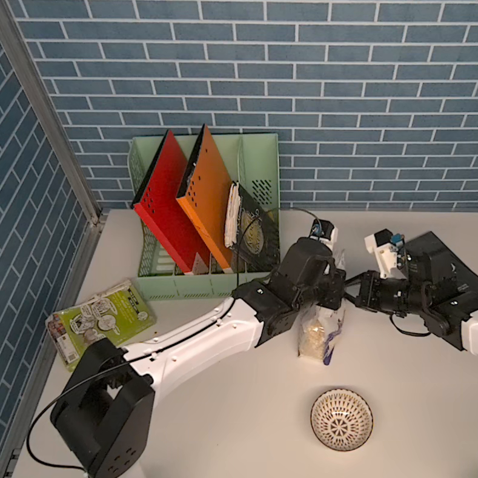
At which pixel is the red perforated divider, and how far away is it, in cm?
(155, 198), 86.5 cm
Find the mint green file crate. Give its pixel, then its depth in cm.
(250, 160), 105.6 cm
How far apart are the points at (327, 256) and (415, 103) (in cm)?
55.4
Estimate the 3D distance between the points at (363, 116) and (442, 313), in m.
0.559
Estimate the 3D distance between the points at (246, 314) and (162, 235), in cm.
38.1
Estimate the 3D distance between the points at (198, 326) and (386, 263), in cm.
38.5
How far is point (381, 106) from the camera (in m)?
1.019
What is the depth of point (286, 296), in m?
0.648
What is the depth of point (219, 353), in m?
0.552
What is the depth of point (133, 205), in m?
0.825
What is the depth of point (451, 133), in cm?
107.4
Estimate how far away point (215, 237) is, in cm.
92.2
